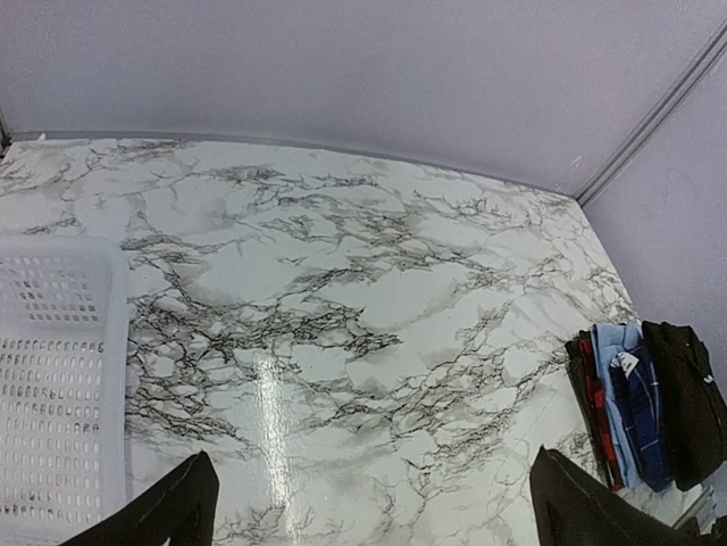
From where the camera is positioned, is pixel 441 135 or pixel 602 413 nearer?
pixel 602 413

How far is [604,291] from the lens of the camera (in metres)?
0.64

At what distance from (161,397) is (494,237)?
1.708 ft

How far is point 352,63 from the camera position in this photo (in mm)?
477

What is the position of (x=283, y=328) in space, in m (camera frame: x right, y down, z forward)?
(-0.090, 0.049, 0.388)

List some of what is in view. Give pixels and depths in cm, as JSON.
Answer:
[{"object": "light blue shirt", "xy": [604, 344], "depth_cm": 46.4}, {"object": "blue plaid shirt", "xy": [644, 415], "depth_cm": 37.9}, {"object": "red shirt", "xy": [590, 393], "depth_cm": 45.8}]

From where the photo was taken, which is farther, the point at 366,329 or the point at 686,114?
the point at 686,114

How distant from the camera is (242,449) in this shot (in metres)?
0.31

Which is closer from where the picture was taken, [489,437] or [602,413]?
[489,437]

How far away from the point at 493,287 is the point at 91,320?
498mm

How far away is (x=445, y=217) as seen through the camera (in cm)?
58.0

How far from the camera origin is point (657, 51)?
492 mm

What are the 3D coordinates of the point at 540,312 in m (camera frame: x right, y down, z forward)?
(0.255, 0.048, 0.538)

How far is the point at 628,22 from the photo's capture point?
445mm

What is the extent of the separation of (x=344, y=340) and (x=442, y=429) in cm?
14.2

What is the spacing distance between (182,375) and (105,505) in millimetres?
167

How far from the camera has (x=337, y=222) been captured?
1.623 feet

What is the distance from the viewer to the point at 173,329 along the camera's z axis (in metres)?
0.34
